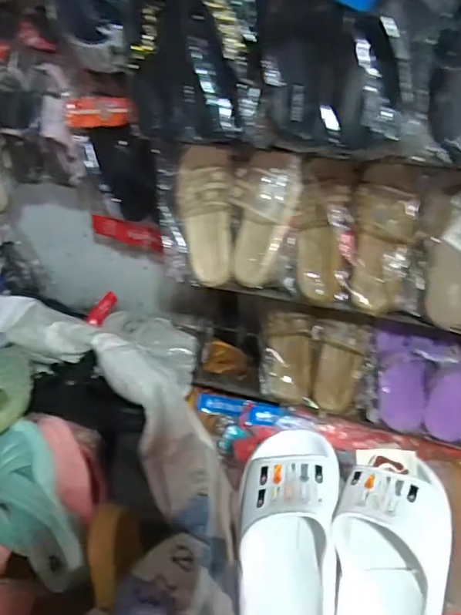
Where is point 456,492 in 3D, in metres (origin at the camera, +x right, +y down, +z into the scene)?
(0.394, 0.323, 0.860)

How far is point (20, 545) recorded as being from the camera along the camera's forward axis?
659mm

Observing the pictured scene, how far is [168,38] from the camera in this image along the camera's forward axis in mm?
649

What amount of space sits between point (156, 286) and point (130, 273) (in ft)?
0.268

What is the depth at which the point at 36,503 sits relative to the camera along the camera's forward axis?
646 mm

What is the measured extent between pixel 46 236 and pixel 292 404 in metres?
0.881

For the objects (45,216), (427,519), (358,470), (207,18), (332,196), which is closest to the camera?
(427,519)

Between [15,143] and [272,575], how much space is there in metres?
0.884

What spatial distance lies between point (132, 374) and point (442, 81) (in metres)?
0.532

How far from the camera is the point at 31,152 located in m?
0.972

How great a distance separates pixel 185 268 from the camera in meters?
0.826

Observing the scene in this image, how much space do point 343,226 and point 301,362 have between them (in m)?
0.305

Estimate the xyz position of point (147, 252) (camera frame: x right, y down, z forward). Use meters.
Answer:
(-0.198, -0.132, 1.181)

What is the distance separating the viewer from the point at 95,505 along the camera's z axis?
2.197 feet

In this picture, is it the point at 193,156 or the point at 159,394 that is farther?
the point at 193,156

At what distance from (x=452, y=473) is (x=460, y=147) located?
0.582 m

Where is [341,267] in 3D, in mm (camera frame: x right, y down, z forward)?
(171, -63, 765)

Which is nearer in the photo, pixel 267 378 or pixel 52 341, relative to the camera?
pixel 52 341

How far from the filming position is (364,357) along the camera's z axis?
0.863 meters

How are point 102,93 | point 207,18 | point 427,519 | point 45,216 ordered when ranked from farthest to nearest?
point 45,216 → point 102,93 → point 207,18 → point 427,519

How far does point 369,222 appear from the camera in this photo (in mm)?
738

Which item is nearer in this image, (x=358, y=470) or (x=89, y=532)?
(x=358, y=470)

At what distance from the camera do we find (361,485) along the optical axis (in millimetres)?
500
